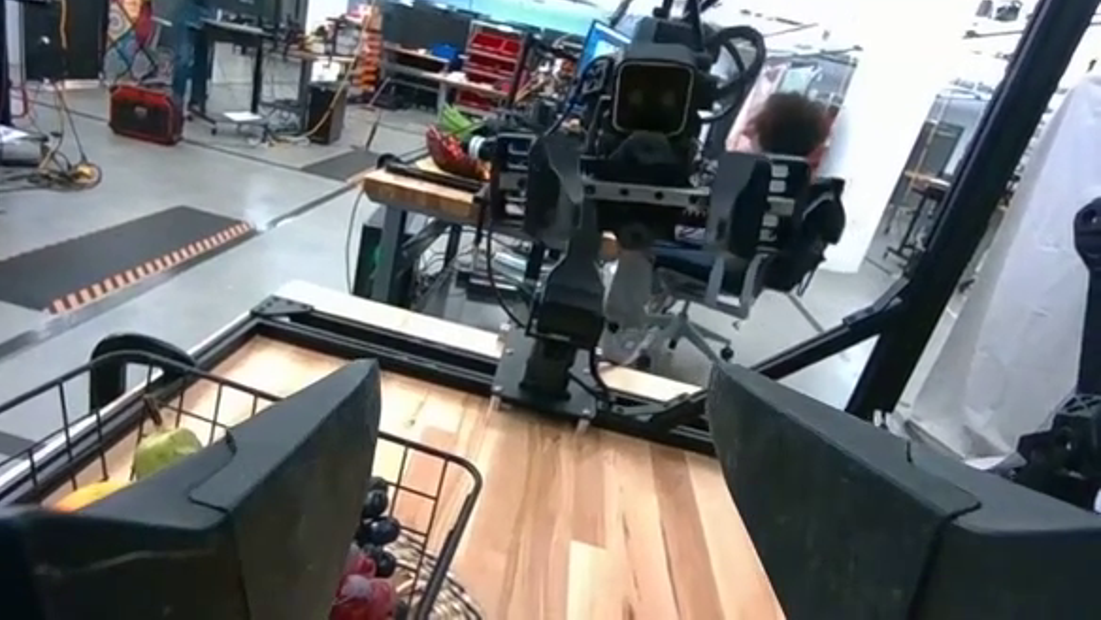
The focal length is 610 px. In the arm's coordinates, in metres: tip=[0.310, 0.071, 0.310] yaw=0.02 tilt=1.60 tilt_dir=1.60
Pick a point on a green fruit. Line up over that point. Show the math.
Green fruit: at (178, 440)
Spot straight below the gripper: below the image
Error right in the image: about -0.161 m
Error up in the image: about 0.198 m
Image right, in the arm's axes = (cos(yaw), sin(yaw)) = (cos(0.02), sin(0.02)) = (1.000, 0.020)
Image up, in the arm's axes = (-sin(yaw), cos(yaw)) = (-0.020, 1.000)
Move = error right * image right + error up * image up = -0.161 * (1.000, 0.020) + 0.198 * (-0.020, 1.000) = (-0.165, 0.195) m
Target = tip + move = (0.310, 0.071) + (-0.165, 0.195) = (0.145, 0.266) m
Length of the move = sqrt((-0.165)^2 + 0.195^2) = 0.255 m
Lined up to begin with (within 0.02 m)? 0.255 >= 0.02, so no
